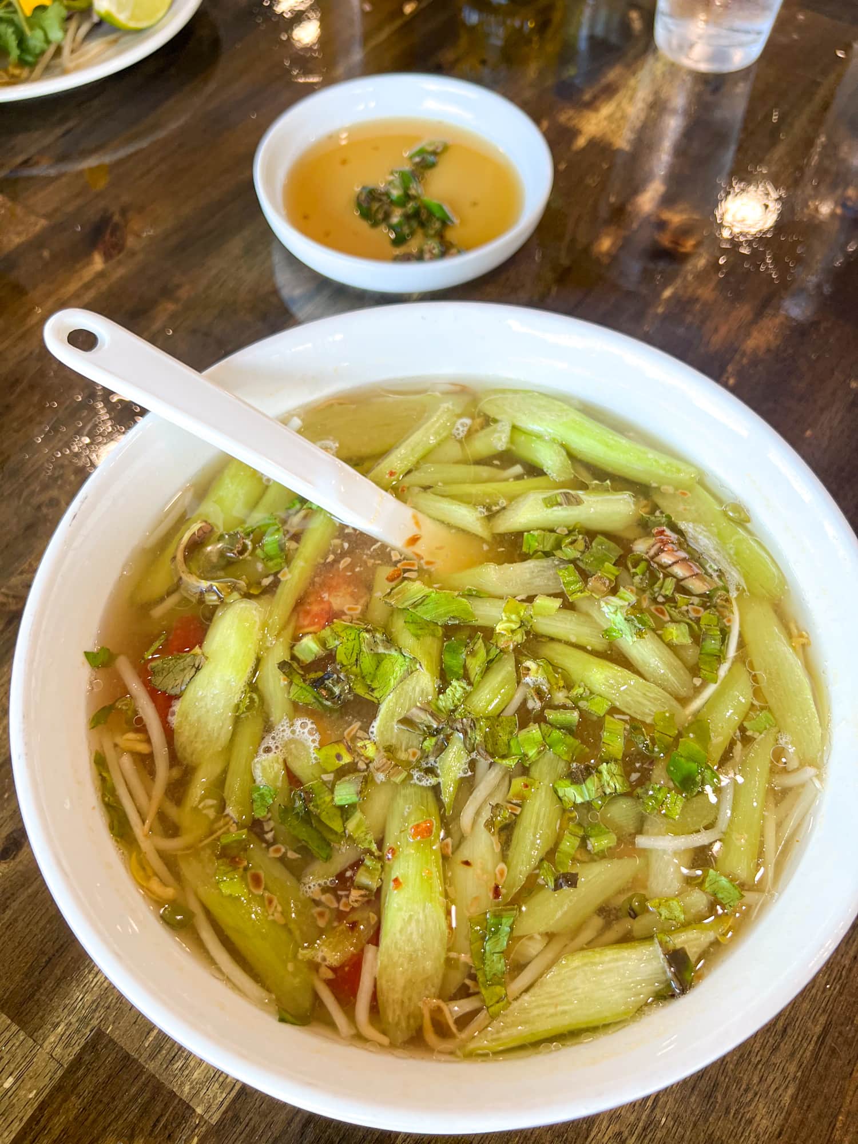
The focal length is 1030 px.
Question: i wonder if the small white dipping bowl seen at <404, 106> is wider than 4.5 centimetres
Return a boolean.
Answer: True

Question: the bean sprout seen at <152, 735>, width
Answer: 0.4 centimetres.

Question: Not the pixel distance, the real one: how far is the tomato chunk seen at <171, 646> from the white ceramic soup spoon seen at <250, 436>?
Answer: 6.1 centimetres.

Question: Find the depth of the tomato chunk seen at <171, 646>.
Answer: 27.6 centimetres.

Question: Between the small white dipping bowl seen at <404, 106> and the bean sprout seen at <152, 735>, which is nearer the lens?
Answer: The bean sprout.

